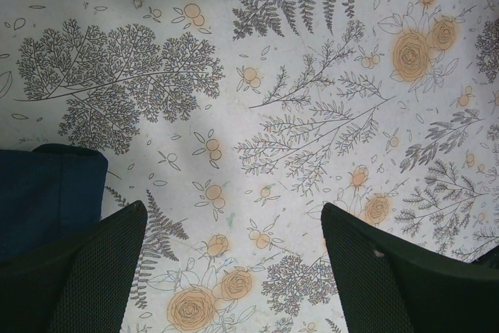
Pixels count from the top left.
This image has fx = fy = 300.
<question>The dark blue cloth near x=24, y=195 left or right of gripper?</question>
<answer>left</answer>
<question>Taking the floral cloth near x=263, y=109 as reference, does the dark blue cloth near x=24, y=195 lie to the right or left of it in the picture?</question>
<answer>left</answer>
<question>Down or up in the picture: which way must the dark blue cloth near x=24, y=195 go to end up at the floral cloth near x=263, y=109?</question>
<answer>up</answer>
